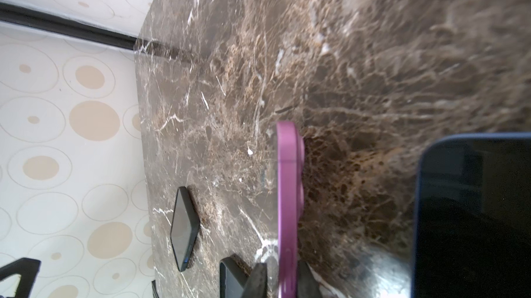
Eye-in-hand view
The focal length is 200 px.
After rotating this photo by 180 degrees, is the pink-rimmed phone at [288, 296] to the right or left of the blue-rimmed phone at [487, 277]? Right
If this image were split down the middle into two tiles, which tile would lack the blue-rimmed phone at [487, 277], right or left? Left
